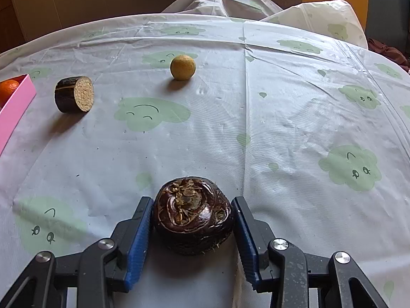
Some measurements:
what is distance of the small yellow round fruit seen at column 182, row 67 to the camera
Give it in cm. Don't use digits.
twenty centimetres

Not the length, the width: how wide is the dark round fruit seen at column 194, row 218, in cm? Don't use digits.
four centimetres

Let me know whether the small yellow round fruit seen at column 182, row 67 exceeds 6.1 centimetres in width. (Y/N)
N

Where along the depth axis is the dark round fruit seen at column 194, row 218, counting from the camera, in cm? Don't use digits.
ten centimetres

